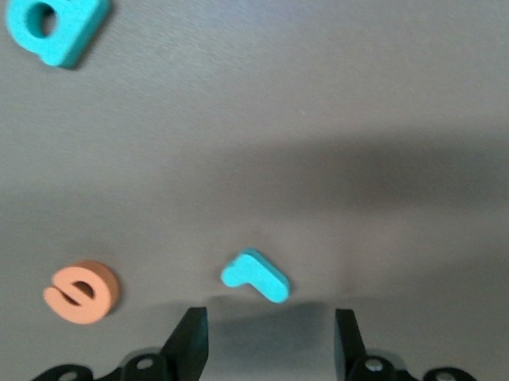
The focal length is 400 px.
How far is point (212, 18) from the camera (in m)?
0.144
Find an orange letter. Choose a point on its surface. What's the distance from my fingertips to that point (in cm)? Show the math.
Where the fingertips would meet: pixel (273, 330), depth ≈ 16.4 cm
Orange letter: pixel (83, 294), depth ≈ 16.0 cm
Forward = object depth - fingertip depth = 16.0 - 16.4 = -0.4 cm
Right of the fingertips ≈ -7.7 cm
Down from the fingertips ≈ -1.6 cm
Total distance = √(forward² + right² + down²) = √((-0.4)² + (-7.7)² + (-1.6)²) = 7.9 cm
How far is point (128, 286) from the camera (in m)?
0.167
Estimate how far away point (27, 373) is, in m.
0.176
